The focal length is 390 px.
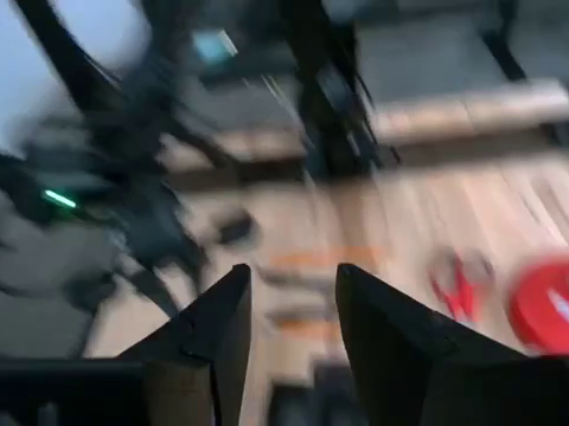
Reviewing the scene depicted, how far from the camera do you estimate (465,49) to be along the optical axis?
259.3 cm

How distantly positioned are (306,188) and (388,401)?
589 millimetres

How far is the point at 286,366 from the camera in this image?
0.453m

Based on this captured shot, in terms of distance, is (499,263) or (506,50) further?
(506,50)

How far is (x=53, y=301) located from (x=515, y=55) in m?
2.938

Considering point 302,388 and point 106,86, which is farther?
point 106,86

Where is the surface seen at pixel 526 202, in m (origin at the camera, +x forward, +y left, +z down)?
(0.564, -0.344, -0.014)

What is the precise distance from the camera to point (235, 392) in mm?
75

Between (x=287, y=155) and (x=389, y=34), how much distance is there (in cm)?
266.2

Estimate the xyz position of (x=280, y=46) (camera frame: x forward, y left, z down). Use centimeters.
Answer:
(50.8, 0.6, -22.0)

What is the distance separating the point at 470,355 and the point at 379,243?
19.93 inches

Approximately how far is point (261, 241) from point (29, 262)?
1786 mm

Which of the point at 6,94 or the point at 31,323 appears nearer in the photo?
the point at 31,323

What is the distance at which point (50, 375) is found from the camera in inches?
1.27

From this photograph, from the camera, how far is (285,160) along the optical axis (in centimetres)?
69.3

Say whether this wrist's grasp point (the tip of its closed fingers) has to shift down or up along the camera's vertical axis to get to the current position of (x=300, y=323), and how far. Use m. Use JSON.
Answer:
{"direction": "down", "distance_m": 0.121}

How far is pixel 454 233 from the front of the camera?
54.6 centimetres

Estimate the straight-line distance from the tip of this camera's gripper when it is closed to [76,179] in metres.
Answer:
0.300

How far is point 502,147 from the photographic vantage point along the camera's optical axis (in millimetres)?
638

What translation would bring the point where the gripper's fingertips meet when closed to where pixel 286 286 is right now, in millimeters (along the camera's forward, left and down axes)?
(419, 3, 83)

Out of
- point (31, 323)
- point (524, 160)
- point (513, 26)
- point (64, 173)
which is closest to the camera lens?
point (64, 173)

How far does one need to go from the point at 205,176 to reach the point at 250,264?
0.724ft

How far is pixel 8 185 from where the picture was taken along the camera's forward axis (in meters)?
0.671

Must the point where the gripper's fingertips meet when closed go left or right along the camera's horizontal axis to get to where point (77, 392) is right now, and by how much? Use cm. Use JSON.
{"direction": "left", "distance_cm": 2.3}

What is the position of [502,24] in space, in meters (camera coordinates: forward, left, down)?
(2.480, -1.362, -1.188)

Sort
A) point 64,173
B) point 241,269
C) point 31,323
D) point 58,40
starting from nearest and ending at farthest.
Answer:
point 241,269 < point 64,173 < point 58,40 < point 31,323

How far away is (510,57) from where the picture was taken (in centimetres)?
244.6
